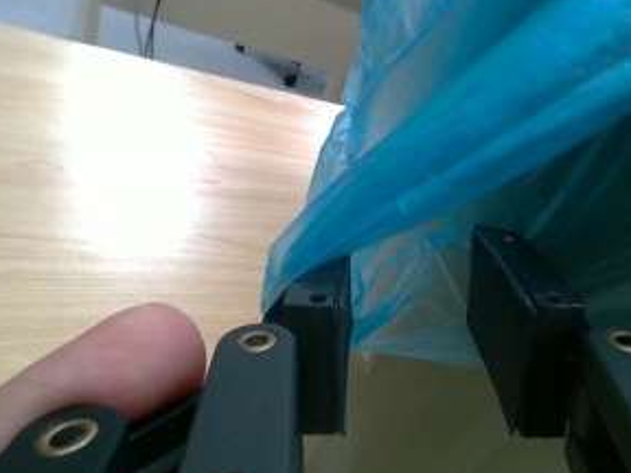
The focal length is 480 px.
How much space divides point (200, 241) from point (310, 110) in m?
0.273

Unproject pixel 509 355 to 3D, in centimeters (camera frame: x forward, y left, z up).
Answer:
(7.7, -3.3, -2.0)

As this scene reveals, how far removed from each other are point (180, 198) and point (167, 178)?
0.021m

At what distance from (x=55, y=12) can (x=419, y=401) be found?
239.7 centimetres

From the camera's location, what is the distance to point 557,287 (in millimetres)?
73

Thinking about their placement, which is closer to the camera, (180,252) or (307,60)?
(180,252)

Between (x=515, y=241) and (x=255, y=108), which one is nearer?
(x=515, y=241)

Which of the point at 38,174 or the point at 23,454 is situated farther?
the point at 38,174

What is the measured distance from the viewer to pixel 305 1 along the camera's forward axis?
1613 millimetres

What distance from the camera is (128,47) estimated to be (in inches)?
63.67

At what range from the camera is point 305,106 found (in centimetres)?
51.4

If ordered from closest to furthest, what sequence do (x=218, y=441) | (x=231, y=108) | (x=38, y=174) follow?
(x=218, y=441) → (x=38, y=174) → (x=231, y=108)

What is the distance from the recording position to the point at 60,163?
0.291m

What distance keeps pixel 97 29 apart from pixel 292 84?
1.168 meters

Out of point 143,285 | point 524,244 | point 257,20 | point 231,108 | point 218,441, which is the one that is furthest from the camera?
point 257,20

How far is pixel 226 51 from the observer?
255.1 centimetres

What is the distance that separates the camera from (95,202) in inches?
10.88

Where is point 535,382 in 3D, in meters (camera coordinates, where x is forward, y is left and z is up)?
(0.072, -0.035, -0.023)

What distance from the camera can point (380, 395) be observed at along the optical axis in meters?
0.165

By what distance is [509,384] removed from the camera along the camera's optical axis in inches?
3.04

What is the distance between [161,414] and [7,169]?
25.6cm

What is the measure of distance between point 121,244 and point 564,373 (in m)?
0.233

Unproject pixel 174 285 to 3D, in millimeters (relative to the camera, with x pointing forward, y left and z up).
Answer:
(249, 70, -25)
